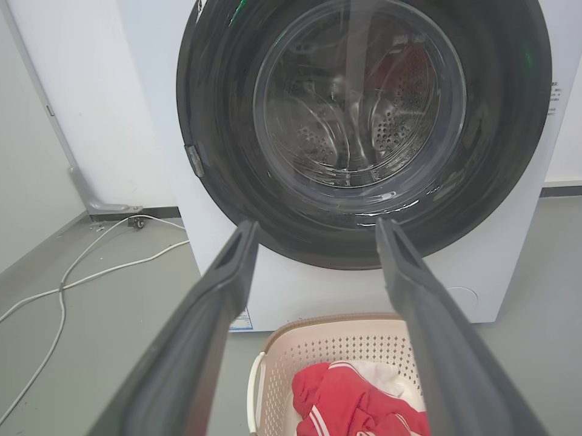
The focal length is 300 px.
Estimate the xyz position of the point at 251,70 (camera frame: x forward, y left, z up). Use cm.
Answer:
(39.5, 5.3, 19.8)

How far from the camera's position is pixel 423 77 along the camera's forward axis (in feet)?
1.303

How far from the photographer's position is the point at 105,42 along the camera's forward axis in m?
0.926

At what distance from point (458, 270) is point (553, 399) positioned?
0.287 metres

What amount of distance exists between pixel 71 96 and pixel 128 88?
0.207 m

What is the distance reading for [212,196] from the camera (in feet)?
1.514

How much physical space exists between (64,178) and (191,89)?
3.353 feet

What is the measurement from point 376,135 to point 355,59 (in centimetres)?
12.1

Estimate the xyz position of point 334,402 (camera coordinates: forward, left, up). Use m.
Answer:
(0.459, -0.068, -0.289)

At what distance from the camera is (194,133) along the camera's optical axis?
16.14 inches

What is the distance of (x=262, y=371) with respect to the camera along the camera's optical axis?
0.464 metres

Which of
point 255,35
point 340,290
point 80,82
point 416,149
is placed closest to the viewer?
point 255,35

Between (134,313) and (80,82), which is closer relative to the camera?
(134,313)

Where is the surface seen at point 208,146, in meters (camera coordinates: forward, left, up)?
(0.419, 0.114, 0.099)

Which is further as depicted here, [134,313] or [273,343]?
[134,313]

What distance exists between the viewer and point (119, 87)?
0.995 meters

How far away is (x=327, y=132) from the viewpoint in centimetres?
47.3

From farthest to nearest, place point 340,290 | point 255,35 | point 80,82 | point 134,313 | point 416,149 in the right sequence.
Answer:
point 80,82, point 134,313, point 340,290, point 416,149, point 255,35

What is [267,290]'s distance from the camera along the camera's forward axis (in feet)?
1.956

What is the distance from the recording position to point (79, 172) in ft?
3.857

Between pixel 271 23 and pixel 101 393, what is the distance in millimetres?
747

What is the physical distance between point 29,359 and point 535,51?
3.719 feet

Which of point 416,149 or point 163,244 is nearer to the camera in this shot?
point 416,149
